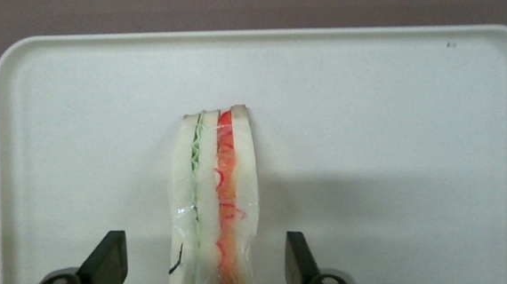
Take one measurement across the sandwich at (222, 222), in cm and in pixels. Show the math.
True span ≈ 5.0 cm
Edge pixels: (172, 222), (257, 222)
Span in pixels = 257 − 172 = 85 px
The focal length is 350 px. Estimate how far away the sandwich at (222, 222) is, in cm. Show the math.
Distance from the camera = focal length × true span ÷ span in pixels = 350 × 5.0 ÷ 85 = 20.6 cm
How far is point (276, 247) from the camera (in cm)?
24.8
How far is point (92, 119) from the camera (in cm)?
25.1
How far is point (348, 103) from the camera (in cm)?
24.6
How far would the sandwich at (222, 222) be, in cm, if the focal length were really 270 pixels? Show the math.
Distance from the camera = focal length × true span ÷ span in pixels = 270 × 5.0 ÷ 85 = 15.9 cm
